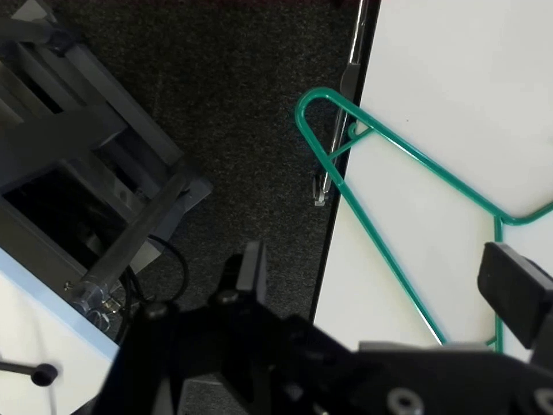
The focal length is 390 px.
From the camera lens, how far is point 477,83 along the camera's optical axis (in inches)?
13.83

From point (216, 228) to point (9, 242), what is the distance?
1.949ft

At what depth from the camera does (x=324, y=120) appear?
1.094 metres

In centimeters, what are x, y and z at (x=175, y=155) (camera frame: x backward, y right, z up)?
(-105.4, -26.6, 13.8)

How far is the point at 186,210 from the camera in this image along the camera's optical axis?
43.06 inches

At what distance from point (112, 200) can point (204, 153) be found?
331 millimetres

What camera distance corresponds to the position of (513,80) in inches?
13.80

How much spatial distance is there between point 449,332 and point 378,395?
16.93 inches

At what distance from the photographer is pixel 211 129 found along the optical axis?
110.4cm

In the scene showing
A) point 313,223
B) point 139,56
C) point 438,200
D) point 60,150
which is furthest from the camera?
point 313,223

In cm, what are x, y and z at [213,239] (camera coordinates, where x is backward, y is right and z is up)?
(-122.4, -19.3, -9.8)

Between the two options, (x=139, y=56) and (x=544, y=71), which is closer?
(x=544, y=71)

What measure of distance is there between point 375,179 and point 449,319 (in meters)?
0.194

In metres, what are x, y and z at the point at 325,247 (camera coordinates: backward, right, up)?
(-0.422, 0.053, -0.043)

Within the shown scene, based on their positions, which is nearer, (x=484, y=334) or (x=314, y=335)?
(x=314, y=335)

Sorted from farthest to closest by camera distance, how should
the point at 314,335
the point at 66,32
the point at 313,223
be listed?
1. the point at 313,223
2. the point at 66,32
3. the point at 314,335

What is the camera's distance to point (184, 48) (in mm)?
1030

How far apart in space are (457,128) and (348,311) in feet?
0.731

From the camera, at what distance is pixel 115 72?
105.2cm

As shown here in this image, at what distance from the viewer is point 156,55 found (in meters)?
1.036

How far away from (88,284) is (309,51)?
2.622 ft

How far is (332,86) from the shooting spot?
1.062 metres
